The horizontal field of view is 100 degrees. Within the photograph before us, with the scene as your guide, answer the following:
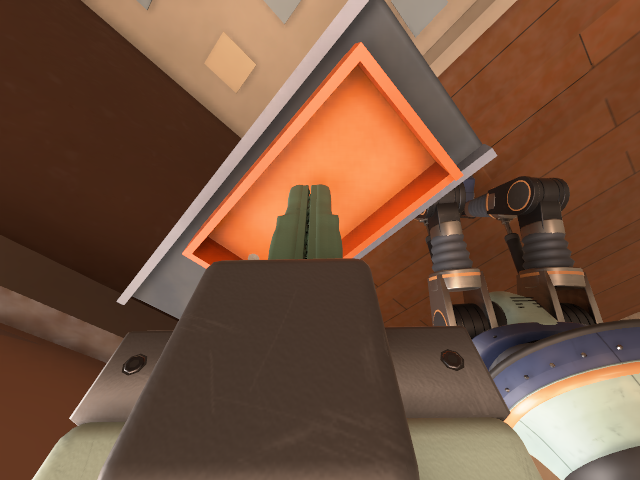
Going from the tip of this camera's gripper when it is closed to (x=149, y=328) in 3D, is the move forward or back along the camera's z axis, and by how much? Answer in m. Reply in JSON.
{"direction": "forward", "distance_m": 0.180}

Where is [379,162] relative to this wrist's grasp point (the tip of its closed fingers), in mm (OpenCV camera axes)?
(45, -25, 11)

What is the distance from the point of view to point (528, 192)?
29.54 inches

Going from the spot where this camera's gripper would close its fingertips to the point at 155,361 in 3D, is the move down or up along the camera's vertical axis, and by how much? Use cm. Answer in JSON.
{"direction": "down", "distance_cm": 5.2}

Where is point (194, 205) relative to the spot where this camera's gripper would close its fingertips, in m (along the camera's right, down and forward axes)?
(-0.082, 0.002, 0.023)

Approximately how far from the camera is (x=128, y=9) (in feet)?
2.775

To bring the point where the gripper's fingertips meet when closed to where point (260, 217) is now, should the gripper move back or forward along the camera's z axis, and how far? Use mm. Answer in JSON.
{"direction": "forward", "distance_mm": 35}

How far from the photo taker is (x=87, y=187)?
0.462 m

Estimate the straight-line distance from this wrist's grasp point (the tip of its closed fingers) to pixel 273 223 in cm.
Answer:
5.0

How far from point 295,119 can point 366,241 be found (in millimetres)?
90

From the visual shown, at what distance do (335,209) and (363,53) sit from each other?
9.7 cm

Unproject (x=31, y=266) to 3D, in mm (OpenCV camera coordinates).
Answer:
(-319, 29, 299)

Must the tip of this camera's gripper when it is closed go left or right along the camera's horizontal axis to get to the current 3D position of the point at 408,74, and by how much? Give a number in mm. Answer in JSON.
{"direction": "right", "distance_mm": 56}

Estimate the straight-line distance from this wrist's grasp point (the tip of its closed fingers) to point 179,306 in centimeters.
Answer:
18.6

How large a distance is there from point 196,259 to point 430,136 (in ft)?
0.554

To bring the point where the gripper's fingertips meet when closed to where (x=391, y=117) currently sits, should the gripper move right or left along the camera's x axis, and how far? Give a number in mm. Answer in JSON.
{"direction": "right", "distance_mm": 49}

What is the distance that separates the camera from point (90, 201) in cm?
45.1

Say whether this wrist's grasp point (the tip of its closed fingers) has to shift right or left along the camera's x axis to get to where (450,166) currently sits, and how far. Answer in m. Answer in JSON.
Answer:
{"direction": "right", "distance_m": 0.080}

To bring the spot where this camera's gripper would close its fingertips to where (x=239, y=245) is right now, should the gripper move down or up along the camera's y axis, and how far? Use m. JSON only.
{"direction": "down", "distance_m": 0.031}

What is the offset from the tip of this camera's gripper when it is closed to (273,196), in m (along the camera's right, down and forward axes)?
(-0.027, -0.005, 0.025)
